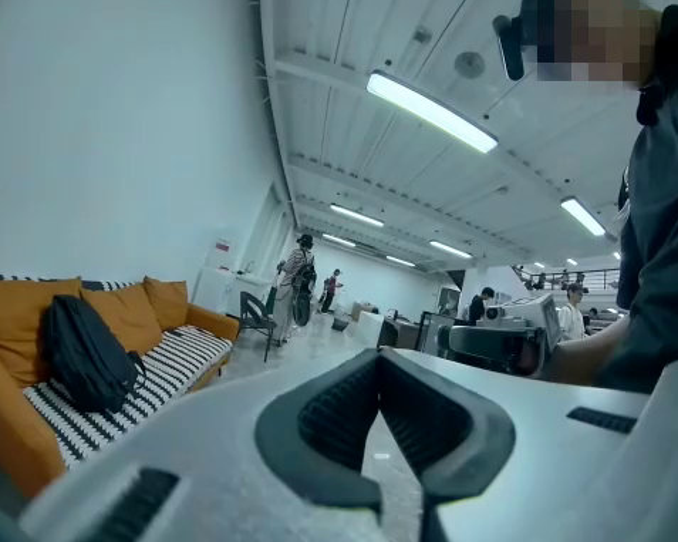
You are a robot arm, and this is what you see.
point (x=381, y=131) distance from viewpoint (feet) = 7.3
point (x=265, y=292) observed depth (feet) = 13.1
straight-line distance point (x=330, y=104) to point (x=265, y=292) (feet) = 10.6
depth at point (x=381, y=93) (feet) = 4.3
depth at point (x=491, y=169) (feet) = 6.9
